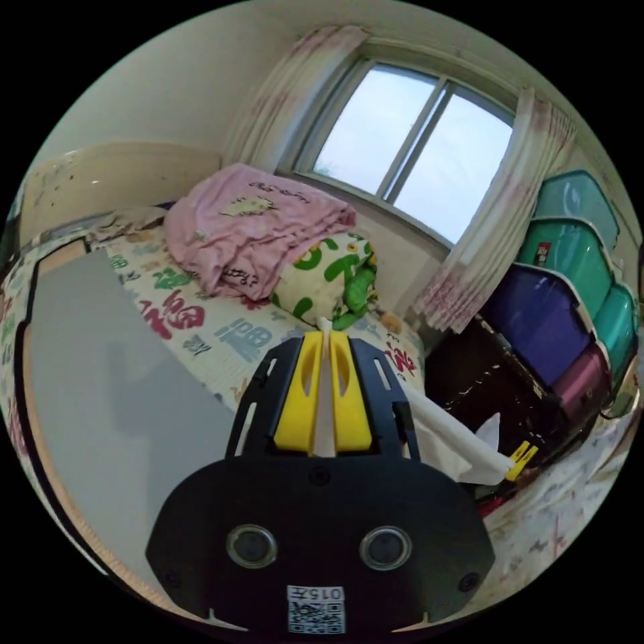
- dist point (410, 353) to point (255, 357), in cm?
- 99 cm.
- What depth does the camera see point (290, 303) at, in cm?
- 95 cm.
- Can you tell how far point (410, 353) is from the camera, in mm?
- 1197 mm.
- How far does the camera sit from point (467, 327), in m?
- 1.14 m.
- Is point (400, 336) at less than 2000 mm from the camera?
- Yep.
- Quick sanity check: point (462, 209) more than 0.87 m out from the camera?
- Yep.
